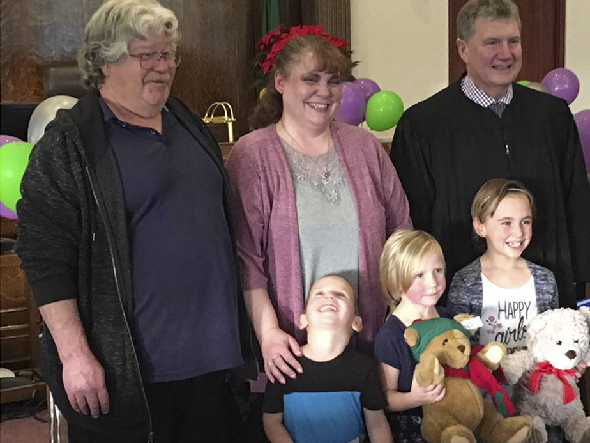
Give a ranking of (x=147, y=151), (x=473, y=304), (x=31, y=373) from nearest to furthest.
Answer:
(x=147, y=151), (x=473, y=304), (x=31, y=373)

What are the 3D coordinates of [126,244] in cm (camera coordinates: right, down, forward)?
(-34, 5, 179)

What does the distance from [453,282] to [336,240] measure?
0.39m

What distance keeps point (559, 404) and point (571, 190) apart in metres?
0.59

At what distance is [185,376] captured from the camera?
6.17 ft

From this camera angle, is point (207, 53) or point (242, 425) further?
point (207, 53)

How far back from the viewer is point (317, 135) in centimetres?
210

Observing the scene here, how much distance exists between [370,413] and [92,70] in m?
0.98

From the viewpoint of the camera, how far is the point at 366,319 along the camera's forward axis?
2.16 meters

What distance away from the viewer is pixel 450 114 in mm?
2366

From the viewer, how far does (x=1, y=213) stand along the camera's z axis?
2.36 metres

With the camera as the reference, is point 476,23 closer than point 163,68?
No

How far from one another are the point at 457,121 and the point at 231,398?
94 centimetres

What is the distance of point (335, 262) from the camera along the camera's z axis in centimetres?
207

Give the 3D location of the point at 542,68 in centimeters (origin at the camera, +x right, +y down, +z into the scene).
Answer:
(199, -123, 712)

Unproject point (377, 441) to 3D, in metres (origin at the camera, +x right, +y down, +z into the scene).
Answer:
(0.19, 0.51, 2.05)

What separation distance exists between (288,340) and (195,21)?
15.9 feet

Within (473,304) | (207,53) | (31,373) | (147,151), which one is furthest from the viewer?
(207,53)

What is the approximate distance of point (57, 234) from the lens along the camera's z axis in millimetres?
1761

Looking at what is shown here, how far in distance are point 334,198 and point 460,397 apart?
544 millimetres

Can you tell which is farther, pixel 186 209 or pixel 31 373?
pixel 31 373

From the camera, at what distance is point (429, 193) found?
2.33 meters

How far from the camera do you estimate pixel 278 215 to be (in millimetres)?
2042
